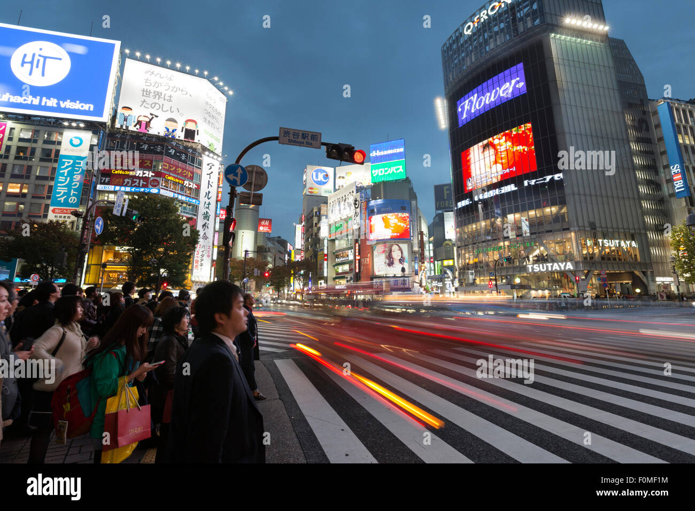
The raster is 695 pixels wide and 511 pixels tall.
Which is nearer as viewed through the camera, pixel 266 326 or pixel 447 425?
pixel 447 425

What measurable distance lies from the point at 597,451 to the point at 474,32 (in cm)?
8566

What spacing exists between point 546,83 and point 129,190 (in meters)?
73.8

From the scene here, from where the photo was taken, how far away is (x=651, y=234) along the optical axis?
5247 cm

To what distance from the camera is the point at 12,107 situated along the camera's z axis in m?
37.2

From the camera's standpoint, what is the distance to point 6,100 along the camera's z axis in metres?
37.4

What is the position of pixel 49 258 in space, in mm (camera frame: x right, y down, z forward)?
(-32277, 319, 32656)

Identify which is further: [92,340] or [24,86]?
[24,86]

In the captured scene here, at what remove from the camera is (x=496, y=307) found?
28.7 metres

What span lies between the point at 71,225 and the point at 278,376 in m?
58.8

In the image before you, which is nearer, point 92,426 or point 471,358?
point 92,426

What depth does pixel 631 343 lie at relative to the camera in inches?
422

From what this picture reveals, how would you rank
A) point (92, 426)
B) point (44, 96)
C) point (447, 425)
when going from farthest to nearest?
1. point (44, 96)
2. point (447, 425)
3. point (92, 426)

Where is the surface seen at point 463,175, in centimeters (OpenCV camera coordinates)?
(2571, -1788, 6688)

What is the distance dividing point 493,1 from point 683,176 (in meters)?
49.5

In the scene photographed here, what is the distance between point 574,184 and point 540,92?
18803 mm

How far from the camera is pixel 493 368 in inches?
298

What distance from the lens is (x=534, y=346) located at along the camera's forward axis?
1048cm

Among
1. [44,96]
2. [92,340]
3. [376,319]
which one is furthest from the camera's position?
[44,96]

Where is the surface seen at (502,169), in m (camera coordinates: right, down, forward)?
(30.32, -16.81, 58.97)

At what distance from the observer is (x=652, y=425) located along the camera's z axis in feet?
14.0

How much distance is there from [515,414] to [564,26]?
7815 centimetres

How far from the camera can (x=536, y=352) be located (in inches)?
370
